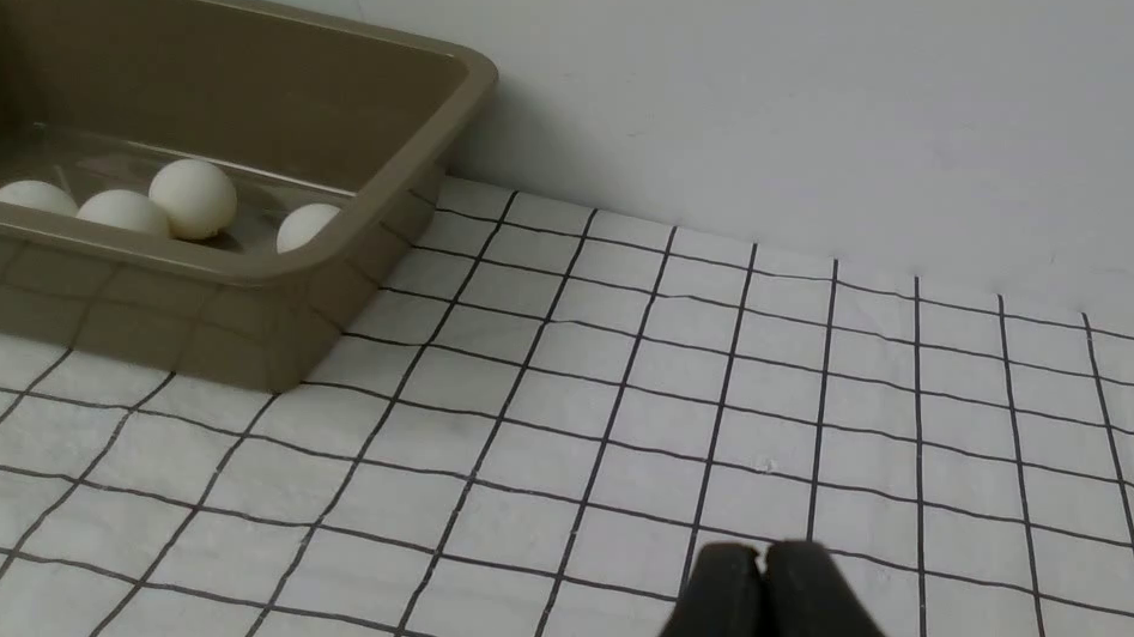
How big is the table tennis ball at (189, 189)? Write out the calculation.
Physical size: about 4.0 cm
Opposite edges: (173, 162), (216, 232)
Size in pixels = sqrt((216 - 173)^2 + (232 - 162)^2) = 82 px
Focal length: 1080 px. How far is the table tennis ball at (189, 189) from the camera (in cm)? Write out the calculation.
Depth = focal length * physical size / size in pixels = 1080 * 4.0 / 82 = 52.7 cm
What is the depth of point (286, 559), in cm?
41.3
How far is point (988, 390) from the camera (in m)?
0.557
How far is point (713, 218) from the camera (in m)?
0.634
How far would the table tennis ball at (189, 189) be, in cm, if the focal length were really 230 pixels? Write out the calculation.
Depth = focal length * physical size / size in pixels = 230 * 4.0 / 82 = 11.2 cm
